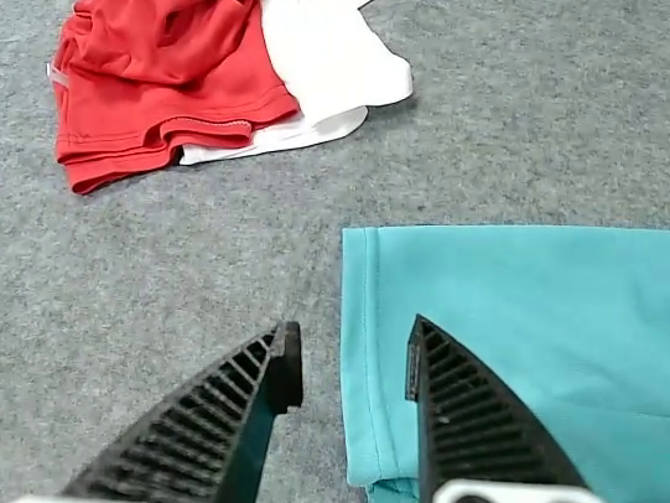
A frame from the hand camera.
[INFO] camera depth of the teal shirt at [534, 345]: 10.8in.
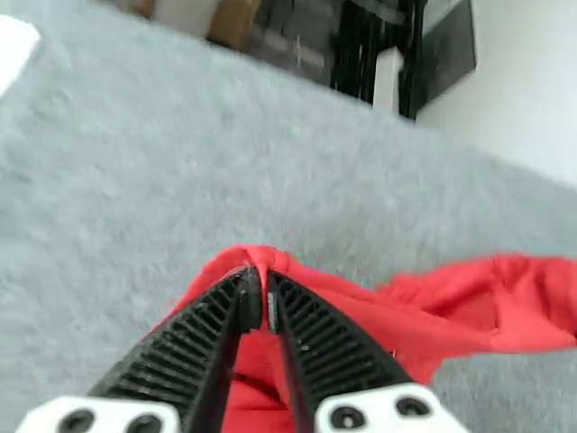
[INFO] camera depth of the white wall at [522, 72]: 28.6in.
